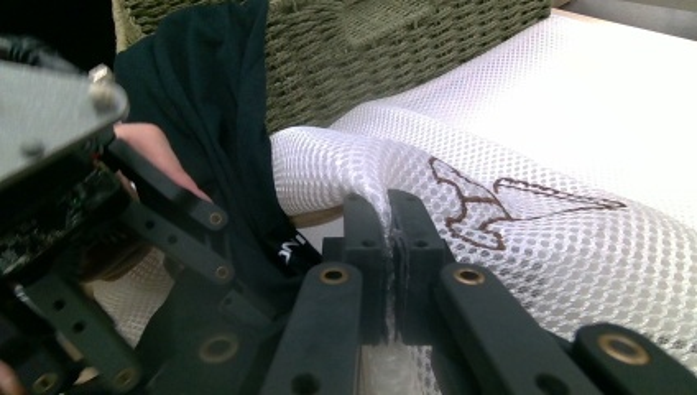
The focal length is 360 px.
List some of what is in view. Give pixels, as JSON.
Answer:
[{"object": "white mesh bag", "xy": [526, 204]}, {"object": "brown stitched emblem", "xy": [493, 204]}]

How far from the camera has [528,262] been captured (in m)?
0.118

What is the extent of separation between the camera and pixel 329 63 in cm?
28.0

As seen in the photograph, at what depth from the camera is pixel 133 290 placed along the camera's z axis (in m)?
0.217

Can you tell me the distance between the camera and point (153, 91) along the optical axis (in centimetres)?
20.2

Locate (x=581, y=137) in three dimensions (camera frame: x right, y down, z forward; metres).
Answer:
(0.164, -0.042, 0.249)

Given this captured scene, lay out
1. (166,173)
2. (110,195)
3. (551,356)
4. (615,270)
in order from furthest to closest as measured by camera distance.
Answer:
1. (166,173)
2. (110,195)
3. (615,270)
4. (551,356)

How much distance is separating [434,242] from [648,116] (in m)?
0.260

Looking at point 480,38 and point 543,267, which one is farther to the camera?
point 480,38

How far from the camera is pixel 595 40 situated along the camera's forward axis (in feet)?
1.027

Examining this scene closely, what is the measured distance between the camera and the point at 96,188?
0.415 feet

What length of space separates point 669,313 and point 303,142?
0.454 ft

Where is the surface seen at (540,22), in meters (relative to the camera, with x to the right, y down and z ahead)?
(0.188, -0.172, 0.348)

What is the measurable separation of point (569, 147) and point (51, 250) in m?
0.288

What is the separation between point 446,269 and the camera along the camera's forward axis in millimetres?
75

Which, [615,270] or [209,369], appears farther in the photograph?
[615,270]

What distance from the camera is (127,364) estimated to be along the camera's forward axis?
117mm

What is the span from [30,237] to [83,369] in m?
0.049
